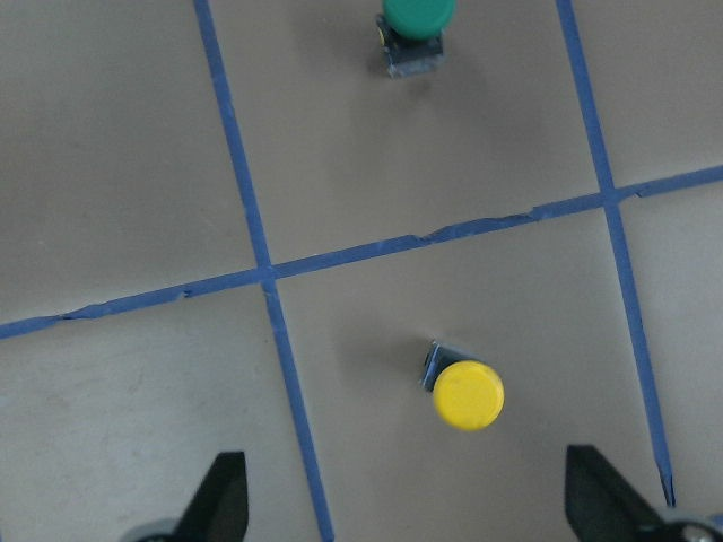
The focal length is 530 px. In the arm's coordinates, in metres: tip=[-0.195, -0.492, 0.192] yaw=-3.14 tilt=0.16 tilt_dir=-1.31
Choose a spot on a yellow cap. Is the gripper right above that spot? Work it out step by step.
Yellow cap: pixel (468, 392)
Spot straight below the gripper: (394, 366)
Error right in the image: about 0.039 m
Error up in the image: about -0.005 m
Image right, in the arm's axes = (cos(yaw), sin(yaw)) = (cos(-3.14), sin(-3.14)) = (-1.000, -0.002)
Image up, in the arm's axes = (-sin(yaw), cos(yaw)) = (0.002, -1.000)
Move = error right * image right + error up * image up = 0.039 * (-1.000, -0.002) + (-0.005) * (0.002, -1.000) = (-0.039, 0.005) m
New position = tip + move = (-0.195, -0.492) + (-0.039, 0.005) = (-0.234, -0.487) m
Distance to move = sqrt((-0.039)^2 + 0.005^2) = 0.039 m
Lined up (within 0.02 m)? 0.039 >= 0.02, so no
